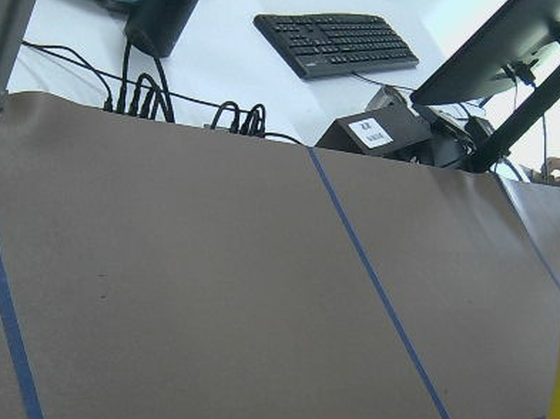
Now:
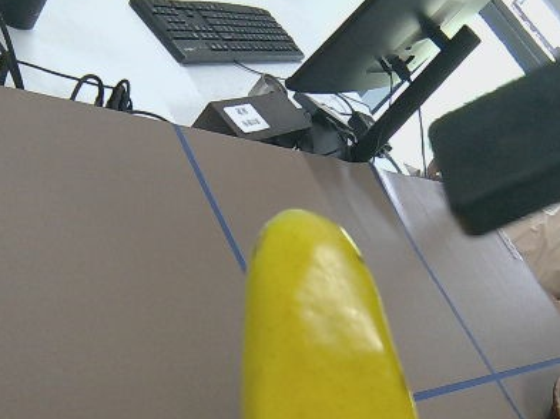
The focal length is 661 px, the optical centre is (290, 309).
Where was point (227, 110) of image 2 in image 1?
[352, 126]
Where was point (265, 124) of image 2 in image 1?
[388, 138]
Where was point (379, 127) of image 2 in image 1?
[501, 135]
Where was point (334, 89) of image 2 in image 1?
[456, 98]
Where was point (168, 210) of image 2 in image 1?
[307, 234]
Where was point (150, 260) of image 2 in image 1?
[294, 285]
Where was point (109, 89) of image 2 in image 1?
[244, 113]
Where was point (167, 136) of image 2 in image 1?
[302, 158]
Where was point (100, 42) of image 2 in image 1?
[229, 63]
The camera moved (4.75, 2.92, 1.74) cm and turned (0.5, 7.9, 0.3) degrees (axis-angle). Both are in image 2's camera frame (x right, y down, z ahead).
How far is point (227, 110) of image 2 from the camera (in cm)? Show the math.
Match in image 1: (352, 126)
Lens distortion: small
Corrected for the turn = (352, 126) rotated by (-0.5, -7.9, -0.3) degrees = (260, 133)
Disparity in x = 260 - 227 = 33 px
Pixels from centre = 260 - 290 = -30 px
Depth = (focal length * move right - pixels from centre * move ahead) / disparity = (661 * 4.75 - (-30) * 1.74) / 33 = (3139.75 - (-52.2)) / 33 = 3191.95 / 33 = 96.7 cm
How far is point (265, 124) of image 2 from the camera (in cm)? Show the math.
Match in image 1: (388, 138)
Lens distortion: small
Corrected for the turn = (388, 138) rotated by (-0.5, -7.9, -0.3) degrees = (295, 146)
Disparity in x = 295 - 265 = 30 px
Pixels from centre = 295 - 290 = 5 px
Depth = (focal length * move right - pixels from centre * move ahead) / disparity = (661 * 4.75 - 5 * 1.74) / 30 = (3139.75 - 8.7) / 30 = 3131.05 / 30 = 104.4 cm
